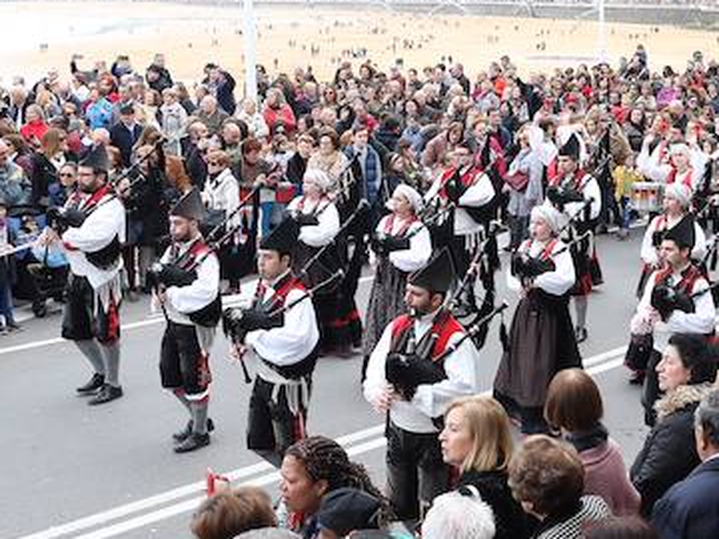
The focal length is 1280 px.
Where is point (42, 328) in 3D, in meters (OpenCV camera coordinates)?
(-2.97, 0.56, 12.83)

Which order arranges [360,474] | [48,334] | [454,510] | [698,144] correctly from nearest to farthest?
[454,510]
[360,474]
[48,334]
[698,144]

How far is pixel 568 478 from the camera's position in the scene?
4.26 meters

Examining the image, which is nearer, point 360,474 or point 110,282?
point 360,474

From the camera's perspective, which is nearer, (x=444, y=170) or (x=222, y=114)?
(x=444, y=170)

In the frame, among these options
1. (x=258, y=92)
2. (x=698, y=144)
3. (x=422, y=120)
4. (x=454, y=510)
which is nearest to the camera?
(x=454, y=510)

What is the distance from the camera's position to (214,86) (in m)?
22.3

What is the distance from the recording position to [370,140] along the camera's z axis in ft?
49.6

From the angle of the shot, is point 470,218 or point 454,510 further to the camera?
point 470,218

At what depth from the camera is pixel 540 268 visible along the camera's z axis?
8448 millimetres

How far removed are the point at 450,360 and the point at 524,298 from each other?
204 cm

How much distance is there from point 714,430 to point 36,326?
31.2ft

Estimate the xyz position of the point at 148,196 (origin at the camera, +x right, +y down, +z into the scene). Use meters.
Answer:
(-1.97, -0.70, 12.65)

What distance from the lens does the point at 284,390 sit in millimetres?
7919

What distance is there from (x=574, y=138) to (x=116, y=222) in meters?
6.17

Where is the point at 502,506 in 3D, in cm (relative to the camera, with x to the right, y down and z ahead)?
(54, 90, 486)

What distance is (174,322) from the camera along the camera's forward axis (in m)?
8.81

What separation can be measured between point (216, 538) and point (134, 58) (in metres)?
53.5

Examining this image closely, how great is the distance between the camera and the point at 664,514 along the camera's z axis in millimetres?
4328

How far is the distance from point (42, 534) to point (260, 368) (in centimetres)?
158

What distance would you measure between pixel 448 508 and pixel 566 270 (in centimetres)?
504

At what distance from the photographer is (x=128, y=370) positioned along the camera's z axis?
11148 millimetres

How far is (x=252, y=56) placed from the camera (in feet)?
70.8
